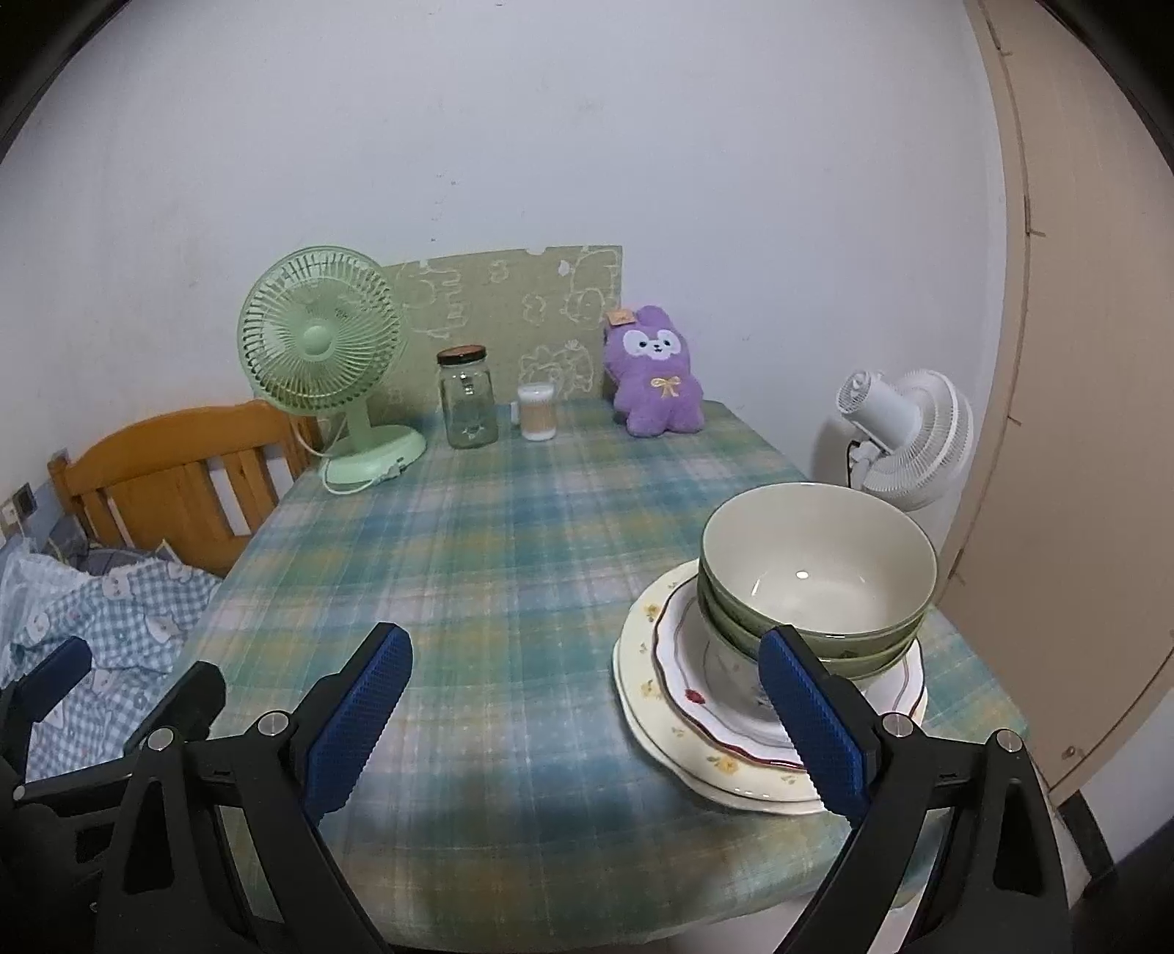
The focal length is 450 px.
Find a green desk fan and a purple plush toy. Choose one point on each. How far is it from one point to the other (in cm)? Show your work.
Green desk fan: pixel (320, 336), depth ~ 42.8 cm
Purple plush toy: pixel (646, 356), depth ~ 64.1 cm
Offset across the image ~ 39.3 cm
Depth offset = 64.1 - 42.8 = 21.3 cm
Straight-line distance = sqrt(offset across the image**2 + depth offset**2) = sqrt(39.3**2 + 21.3**2) = 44.7 cm
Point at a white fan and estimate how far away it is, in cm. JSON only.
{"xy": [915, 422], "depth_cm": 65.2}
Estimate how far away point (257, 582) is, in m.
0.386
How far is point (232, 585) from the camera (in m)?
0.378
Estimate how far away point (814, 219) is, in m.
0.644
